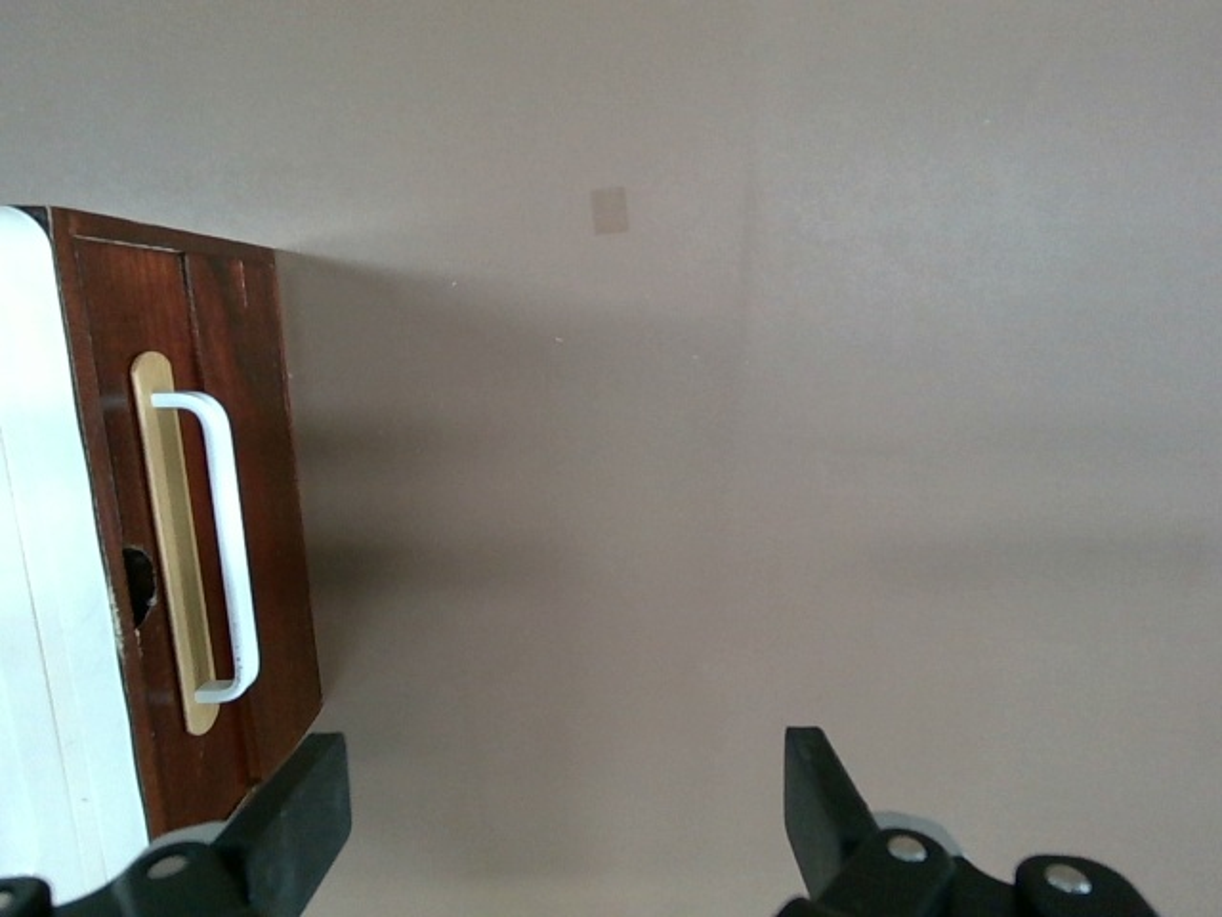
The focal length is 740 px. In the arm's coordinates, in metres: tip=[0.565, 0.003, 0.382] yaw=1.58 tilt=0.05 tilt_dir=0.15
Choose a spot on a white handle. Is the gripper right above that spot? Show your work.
White handle: at (218, 438)
Going straight down, the gripper lands at: (592, 428)
Error right in the picture ≈ -0.193 m
Error up in the picture ≈ 0.022 m
Picture right, in the arm's axes = (cos(yaw), sin(yaw)) = (cos(1.58), sin(1.58)) = (-0.009, 1.000)
Picture up, in the arm's axes = (-sin(yaw), cos(yaw)) = (-1.000, -0.009)
Move = error right × picture right + error up × picture up = -0.193 × (-0.009, 1.000) + 0.022 × (-1.000, -0.009) = (-0.020, -0.193) m
Target = tip + move = (0.565, 0.003) + (-0.020, -0.193) = (0.545, -0.190) m
Distance to move = √((-0.020)² + (-0.193)²) = 0.194 m
Lined up (within 0.02 m)? 0.194 ≥ 0.02, so no
